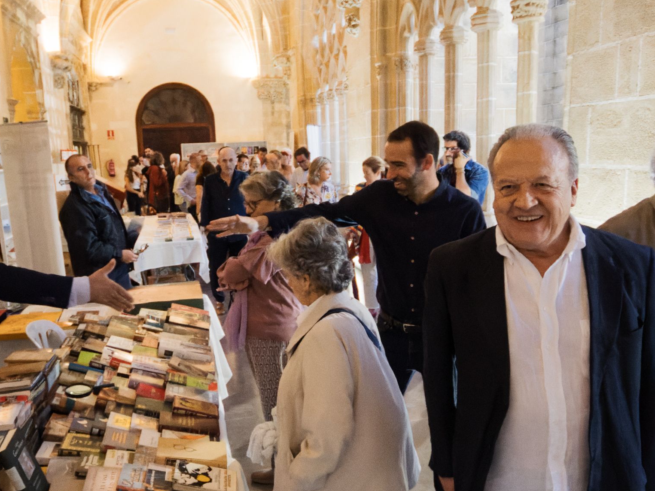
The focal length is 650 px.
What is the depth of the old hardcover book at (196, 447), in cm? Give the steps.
Endpoints: (157, 448), (227, 452)
True size ≈ 23.6 cm
Size in the image = √((227 - 157)² + (452 - 448)²) = 70 px
Depth = focal length · true size / size in the image = 650 · 23.6 / 70 = 219.1 cm
